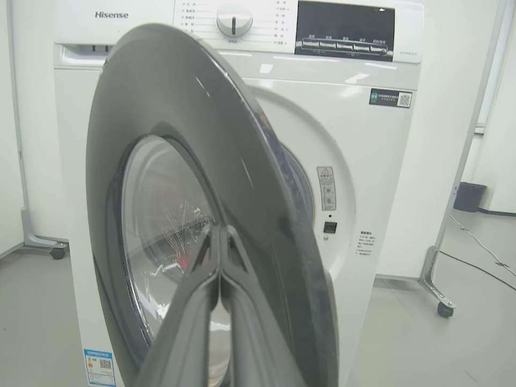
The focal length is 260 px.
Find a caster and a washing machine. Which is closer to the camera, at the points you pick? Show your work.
Caster: at (446, 310), depth ~ 99.5 cm
Washing machine: at (284, 109), depth ~ 42.3 cm
Compare the depths: 42.3 < 99.5
Closer: washing machine
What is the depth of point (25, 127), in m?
1.059
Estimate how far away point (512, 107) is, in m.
2.466
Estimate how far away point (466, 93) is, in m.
0.903
